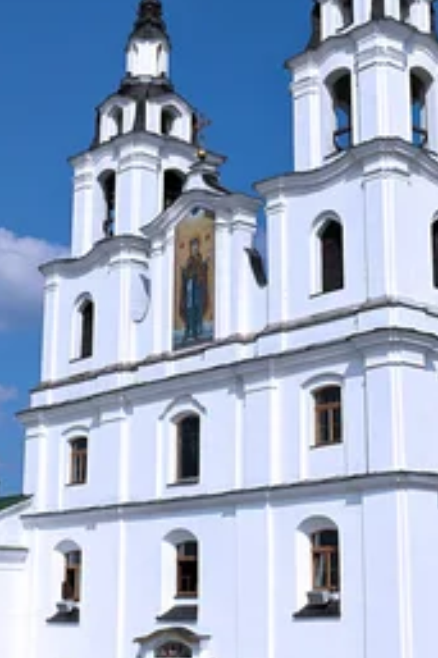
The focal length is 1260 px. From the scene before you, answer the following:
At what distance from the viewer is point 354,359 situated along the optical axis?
3040cm

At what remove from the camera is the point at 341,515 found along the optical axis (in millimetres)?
30047

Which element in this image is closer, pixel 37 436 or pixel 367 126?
pixel 367 126

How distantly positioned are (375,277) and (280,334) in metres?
3.38

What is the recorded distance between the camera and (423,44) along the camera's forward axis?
33.4 meters

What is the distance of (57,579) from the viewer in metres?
38.4

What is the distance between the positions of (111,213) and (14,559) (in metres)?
11.3

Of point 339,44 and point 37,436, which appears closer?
point 339,44

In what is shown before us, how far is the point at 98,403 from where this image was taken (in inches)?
1487

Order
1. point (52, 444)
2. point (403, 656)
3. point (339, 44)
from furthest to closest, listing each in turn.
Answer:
point (52, 444) > point (339, 44) > point (403, 656)

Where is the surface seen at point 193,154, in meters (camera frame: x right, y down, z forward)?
(-0.82, -5.64, 40.65)

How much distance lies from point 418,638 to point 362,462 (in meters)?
4.23

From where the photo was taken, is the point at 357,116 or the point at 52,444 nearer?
the point at 357,116

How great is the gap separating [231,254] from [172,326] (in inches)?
122

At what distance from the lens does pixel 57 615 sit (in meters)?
37.9

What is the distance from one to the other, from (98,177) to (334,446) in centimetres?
1476

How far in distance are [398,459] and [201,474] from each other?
23.1 ft

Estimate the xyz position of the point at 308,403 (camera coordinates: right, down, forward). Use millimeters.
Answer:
(2254, 1853, 31594)

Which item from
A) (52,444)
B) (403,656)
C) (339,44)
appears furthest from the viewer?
(52,444)

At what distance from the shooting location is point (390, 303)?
97.3ft

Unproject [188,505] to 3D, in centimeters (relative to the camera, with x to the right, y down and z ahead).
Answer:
(-81, 472, 3413)

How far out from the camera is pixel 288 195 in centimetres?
3301

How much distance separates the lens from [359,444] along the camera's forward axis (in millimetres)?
30049
